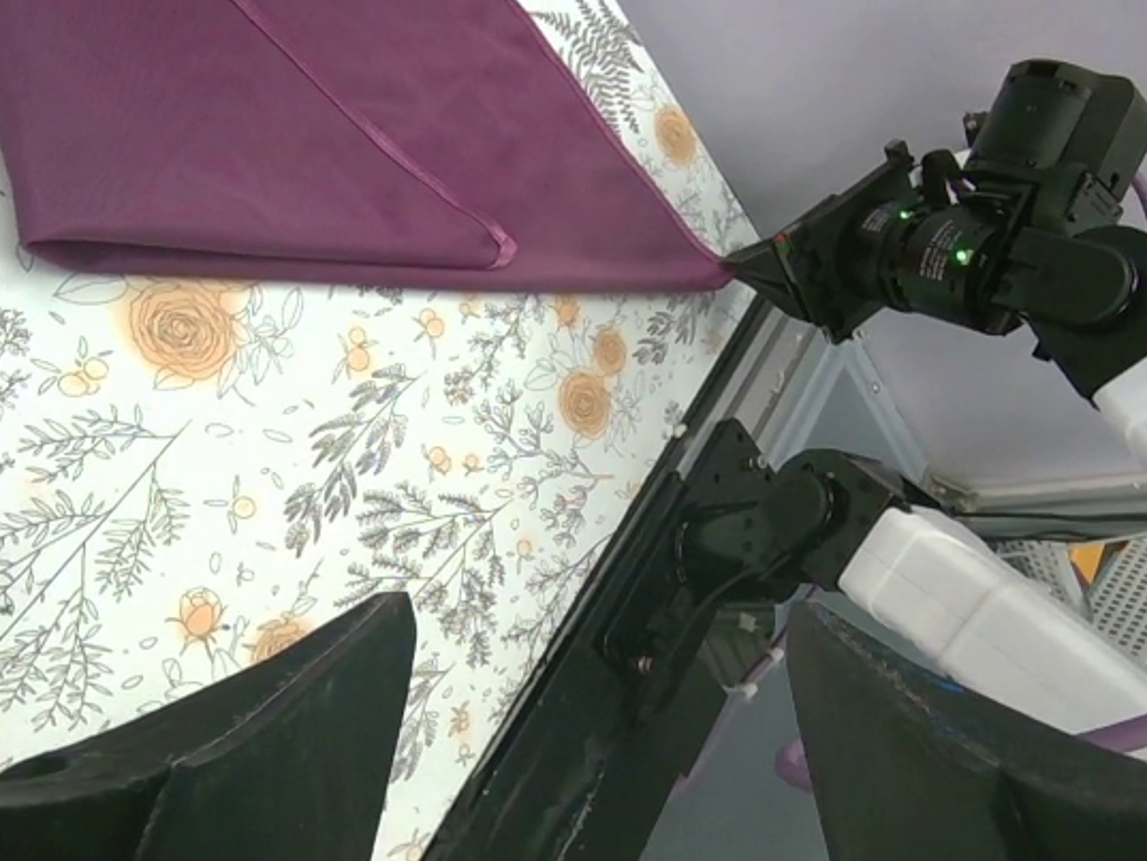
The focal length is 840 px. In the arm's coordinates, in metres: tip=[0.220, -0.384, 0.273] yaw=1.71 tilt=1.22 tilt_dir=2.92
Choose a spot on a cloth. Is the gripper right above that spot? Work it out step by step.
Cloth: at (291, 137)
Going straight down, the gripper lands at: (158, 646)
Offset right in the image ≈ 0.027 m
Offset up in the image ≈ 0.227 m
Image right, in the arm's axes = (cos(yaw), sin(yaw)) = (cos(1.71), sin(1.71)) = (-0.139, 0.990)
Image up, in the arm's axes = (-sin(yaw), cos(yaw)) = (-0.990, -0.139)
Move = offset right * image right + offset up * image up = 0.027 * (-0.139, 0.990) + 0.227 * (-0.990, -0.139) = (-0.228, -0.005) m
Target = tip + move = (0.220, -0.384) + (-0.228, -0.005) = (-0.008, -0.389) m
Length of the move = sqrt((-0.228)^2 + (-0.005)^2) = 0.228 m
Lined up (within 0.02 m)? 0.228 >= 0.02, so no
